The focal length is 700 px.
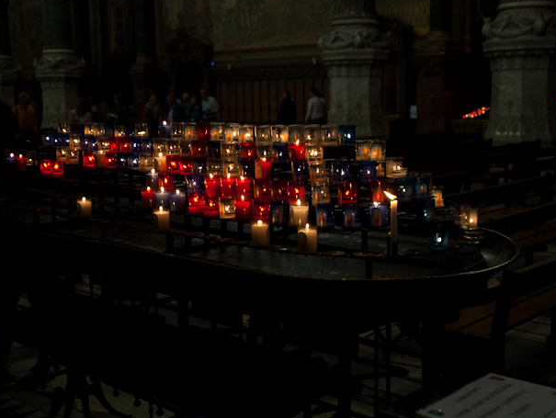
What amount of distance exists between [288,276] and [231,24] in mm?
19516

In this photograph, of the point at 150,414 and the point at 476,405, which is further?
the point at 150,414

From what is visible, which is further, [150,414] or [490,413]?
[150,414]

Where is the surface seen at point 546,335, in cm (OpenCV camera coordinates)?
(180, 85, 465)

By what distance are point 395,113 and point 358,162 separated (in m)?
13.8

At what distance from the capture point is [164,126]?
5610 millimetres

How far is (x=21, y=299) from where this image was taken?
6190mm

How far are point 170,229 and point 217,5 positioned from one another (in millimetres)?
19328

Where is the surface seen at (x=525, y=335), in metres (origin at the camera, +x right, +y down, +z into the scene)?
(1.66, 0.85, 4.68)

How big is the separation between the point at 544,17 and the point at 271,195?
25.3 feet

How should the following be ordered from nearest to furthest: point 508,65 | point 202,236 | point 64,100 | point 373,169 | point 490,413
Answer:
point 490,413 → point 202,236 → point 373,169 → point 508,65 → point 64,100

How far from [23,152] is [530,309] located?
454cm

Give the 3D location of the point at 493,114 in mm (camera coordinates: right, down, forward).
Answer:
(3256, -1434, 10482)

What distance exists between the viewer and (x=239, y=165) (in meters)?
3.96

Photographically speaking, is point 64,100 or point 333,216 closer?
point 333,216

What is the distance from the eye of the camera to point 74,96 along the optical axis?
18253 millimetres

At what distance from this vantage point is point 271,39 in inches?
797

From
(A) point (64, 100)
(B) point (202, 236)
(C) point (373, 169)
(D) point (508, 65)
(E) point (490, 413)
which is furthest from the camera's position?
(A) point (64, 100)

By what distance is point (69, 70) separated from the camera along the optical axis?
17.8 metres

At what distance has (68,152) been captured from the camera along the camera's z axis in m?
5.12

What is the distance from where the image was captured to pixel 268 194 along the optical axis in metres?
3.37

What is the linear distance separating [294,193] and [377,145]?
3.87 feet

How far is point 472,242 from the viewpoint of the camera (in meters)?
3.12
